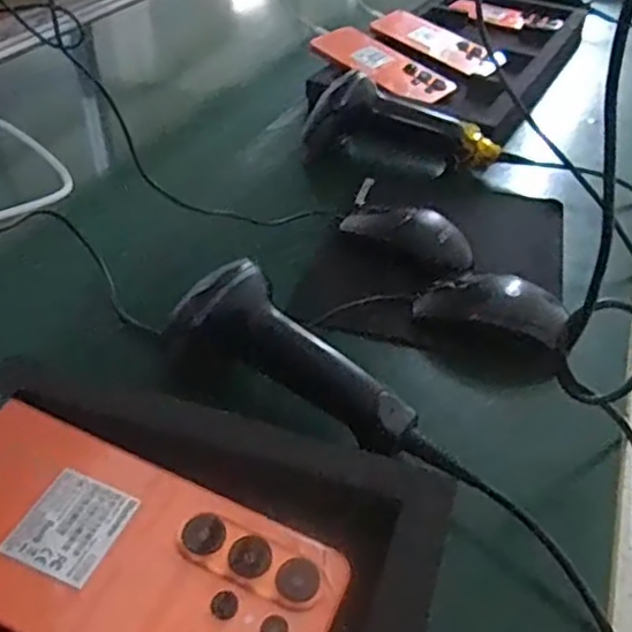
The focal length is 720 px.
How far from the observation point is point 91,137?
6.218ft

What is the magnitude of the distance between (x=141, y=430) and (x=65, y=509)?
4.5 cm

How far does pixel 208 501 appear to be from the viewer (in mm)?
299

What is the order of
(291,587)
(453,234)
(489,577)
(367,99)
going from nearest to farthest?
(291,587), (489,577), (453,234), (367,99)

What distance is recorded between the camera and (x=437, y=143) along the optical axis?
27.32 inches

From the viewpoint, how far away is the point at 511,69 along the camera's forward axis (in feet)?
2.911

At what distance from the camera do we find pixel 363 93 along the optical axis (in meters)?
0.689

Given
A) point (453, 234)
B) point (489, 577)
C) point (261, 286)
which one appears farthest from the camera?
point (453, 234)

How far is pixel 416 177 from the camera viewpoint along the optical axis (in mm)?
714

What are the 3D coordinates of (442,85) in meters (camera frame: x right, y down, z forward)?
(0.145, -0.265, 0.811)

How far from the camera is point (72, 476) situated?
0.987 feet

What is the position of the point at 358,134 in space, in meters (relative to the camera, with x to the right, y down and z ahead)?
(0.042, -0.180, 0.706)

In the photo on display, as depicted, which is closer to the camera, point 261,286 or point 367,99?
point 261,286

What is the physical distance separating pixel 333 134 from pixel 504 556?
17.49 inches

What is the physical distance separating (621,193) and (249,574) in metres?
0.561

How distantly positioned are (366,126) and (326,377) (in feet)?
1.179

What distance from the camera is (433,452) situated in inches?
16.02

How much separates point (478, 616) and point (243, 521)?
6.46 inches

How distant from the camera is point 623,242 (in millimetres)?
583

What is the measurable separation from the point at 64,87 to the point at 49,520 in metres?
1.742

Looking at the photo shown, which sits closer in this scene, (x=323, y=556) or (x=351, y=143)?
(x=323, y=556)

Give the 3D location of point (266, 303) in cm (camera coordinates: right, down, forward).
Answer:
(-3.0, -0.8, 44.0)

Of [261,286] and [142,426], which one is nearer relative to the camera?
[142,426]
